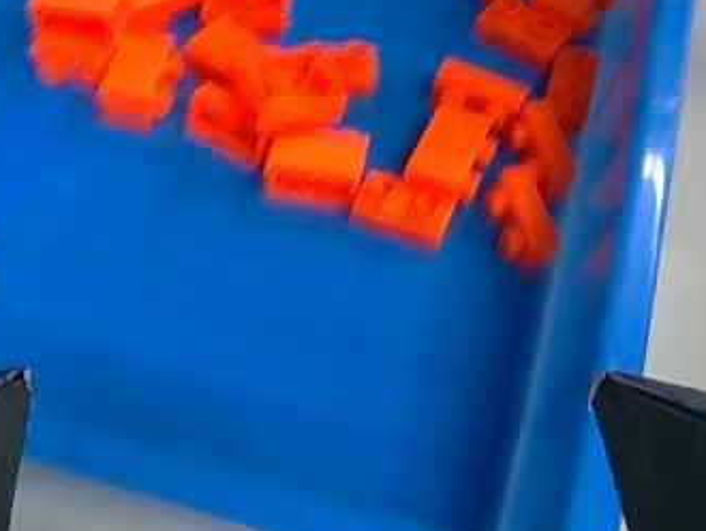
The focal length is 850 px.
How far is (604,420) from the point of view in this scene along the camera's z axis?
10.2cm

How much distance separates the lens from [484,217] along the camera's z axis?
0.275 m

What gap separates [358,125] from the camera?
291 mm

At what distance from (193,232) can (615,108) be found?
0.422 ft

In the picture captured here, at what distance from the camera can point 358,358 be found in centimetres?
25.0

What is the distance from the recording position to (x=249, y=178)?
27.8 centimetres

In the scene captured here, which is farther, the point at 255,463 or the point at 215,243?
the point at 215,243

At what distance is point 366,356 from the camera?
0.250 metres

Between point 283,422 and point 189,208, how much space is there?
7.8 cm

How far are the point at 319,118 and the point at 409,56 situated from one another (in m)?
0.053

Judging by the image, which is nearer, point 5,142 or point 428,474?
point 428,474

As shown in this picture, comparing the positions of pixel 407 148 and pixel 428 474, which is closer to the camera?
pixel 428 474

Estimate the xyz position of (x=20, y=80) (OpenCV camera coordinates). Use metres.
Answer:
(-0.117, -0.065, 0.294)

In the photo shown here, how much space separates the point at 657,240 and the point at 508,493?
0.073 meters

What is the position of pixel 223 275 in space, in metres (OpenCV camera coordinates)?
(-0.040, 0.003, 0.261)

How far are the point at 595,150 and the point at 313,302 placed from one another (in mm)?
92

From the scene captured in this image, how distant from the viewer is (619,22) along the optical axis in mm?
289

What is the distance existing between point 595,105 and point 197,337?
0.142m

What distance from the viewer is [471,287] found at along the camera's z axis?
263mm

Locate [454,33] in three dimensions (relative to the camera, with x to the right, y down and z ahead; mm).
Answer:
(34, -81, 314)

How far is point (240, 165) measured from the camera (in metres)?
0.281
